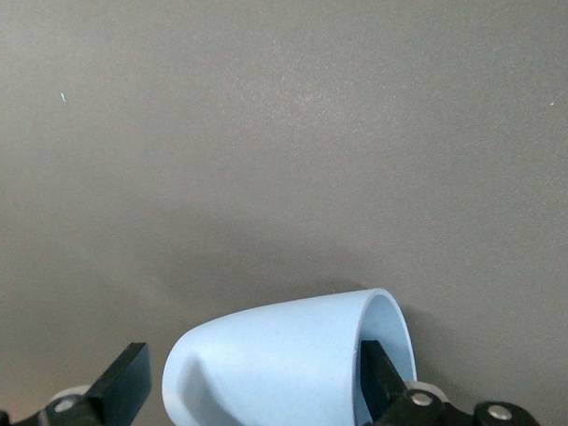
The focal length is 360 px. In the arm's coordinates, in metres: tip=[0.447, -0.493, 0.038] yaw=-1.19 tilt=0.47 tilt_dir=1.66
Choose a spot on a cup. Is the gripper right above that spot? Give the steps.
Cup: at (276, 374)
Spot straight below the gripper: (256, 365)
Offset right in the image ≈ 0.024 m
Offset up in the image ≈ 0.008 m (measured in the arm's xy plane; from this camera angle, the point appears below the landing spot)
Image right, in the arm's axes = (cos(yaw), sin(yaw)) = (cos(-1.19), sin(-1.19)) = (0.372, -0.928)
Image up, in the arm's axes = (-sin(yaw), cos(yaw)) = (0.928, 0.372)
Move = offset right × image right + offset up × image up = 0.024 × (0.372, -0.928) + 0.008 × (0.928, 0.372) = (0.016, -0.019) m
New position = tip + move = (0.447, -0.493) + (0.016, -0.019) = (0.463, -0.512) m
Length of the move = √(0.016² + (-0.019)²) = 0.025 m
Lined up (within 0.02 m)? 0.025 ≥ 0.02, so no
